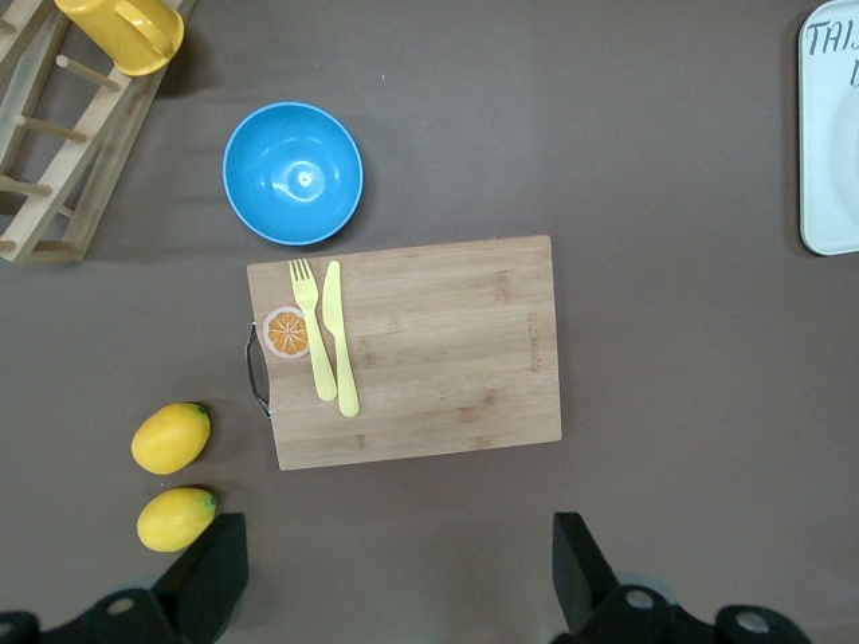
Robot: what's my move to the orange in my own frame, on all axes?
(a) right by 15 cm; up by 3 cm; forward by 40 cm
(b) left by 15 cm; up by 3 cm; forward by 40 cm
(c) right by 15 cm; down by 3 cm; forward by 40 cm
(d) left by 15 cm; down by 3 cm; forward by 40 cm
(b) left by 15 cm; up by 3 cm; forward by 40 cm
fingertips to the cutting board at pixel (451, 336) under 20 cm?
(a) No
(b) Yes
(a) No
